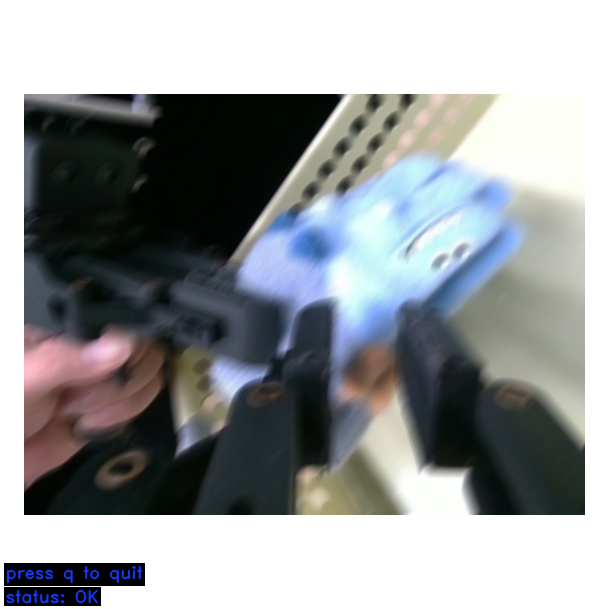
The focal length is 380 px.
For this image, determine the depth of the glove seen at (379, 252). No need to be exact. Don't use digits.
Thirteen centimetres.

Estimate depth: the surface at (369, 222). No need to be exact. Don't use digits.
Thirteen centimetres.

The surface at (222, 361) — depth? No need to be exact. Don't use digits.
Fourteen centimetres.

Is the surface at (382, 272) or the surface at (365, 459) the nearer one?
The surface at (382, 272).

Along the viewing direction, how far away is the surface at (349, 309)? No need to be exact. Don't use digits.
Thirteen centimetres.

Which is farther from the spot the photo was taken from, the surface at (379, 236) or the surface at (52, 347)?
The surface at (52, 347).

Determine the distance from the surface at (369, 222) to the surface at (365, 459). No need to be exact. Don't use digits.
Fourteen centimetres.

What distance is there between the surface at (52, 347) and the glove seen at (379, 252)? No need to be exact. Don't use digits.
Thirteen centimetres.

